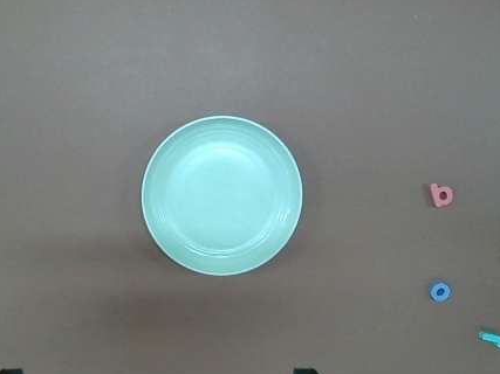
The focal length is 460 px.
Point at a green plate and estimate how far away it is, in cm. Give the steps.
Location: (223, 195)
Edges: (141, 195), (302, 195)
Span in the image = 302 - 141 = 161 px
Actual span ≈ 19.8 cm
Distance = focal length * actual span / span in the image = 460 * 19.8 / 161 = 56.6 cm
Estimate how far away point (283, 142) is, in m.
0.57
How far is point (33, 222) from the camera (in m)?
0.58
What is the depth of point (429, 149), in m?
0.58
